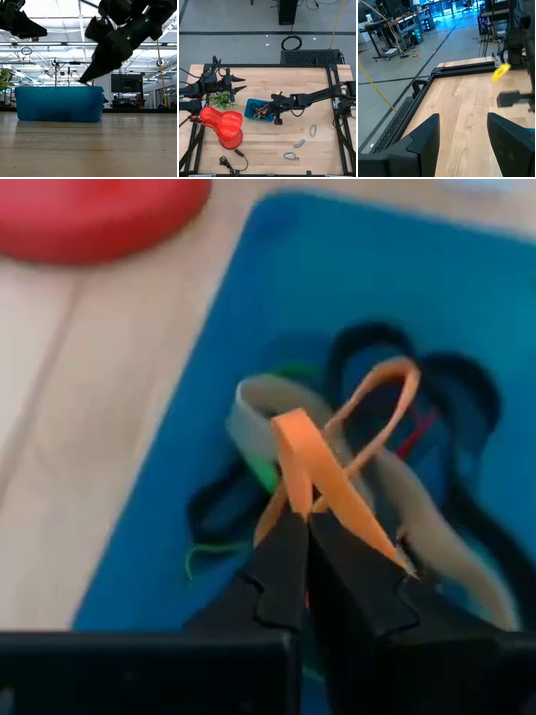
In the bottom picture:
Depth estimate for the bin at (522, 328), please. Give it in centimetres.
19.9 centimetres

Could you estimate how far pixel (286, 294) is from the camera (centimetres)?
21.9 centimetres

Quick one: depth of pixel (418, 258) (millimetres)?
194 millimetres

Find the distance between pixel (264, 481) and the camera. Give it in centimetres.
17.2 centimetres

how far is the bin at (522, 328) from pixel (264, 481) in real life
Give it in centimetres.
12.5 centimetres

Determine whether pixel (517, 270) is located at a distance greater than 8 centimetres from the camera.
Yep

